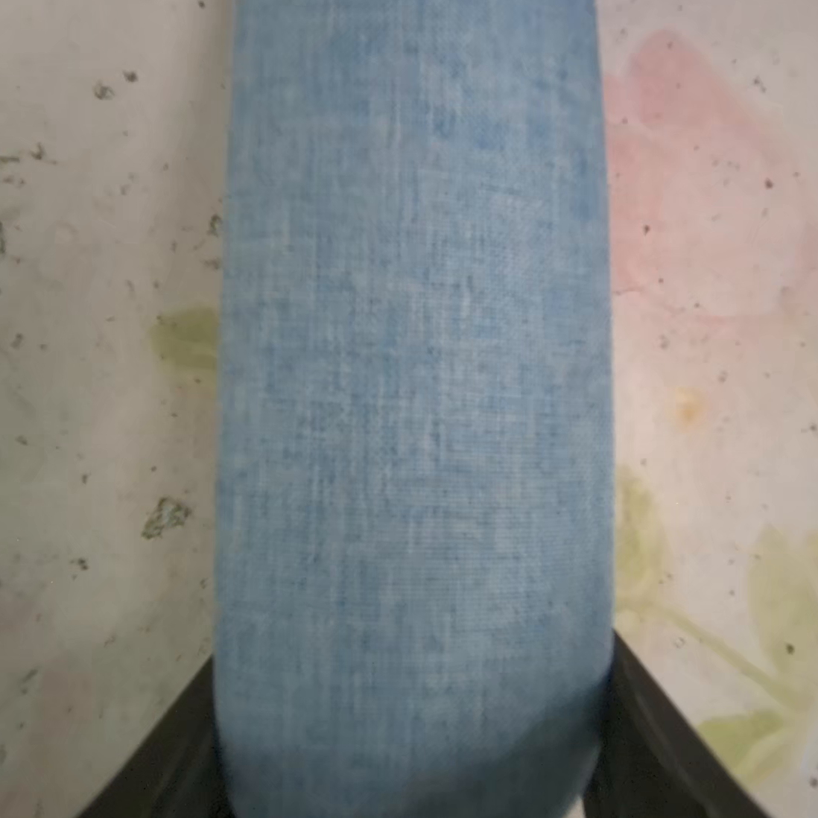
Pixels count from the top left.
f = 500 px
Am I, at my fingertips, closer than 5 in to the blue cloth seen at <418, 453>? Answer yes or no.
Yes
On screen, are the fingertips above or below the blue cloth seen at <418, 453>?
Below
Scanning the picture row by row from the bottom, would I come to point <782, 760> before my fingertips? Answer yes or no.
Yes
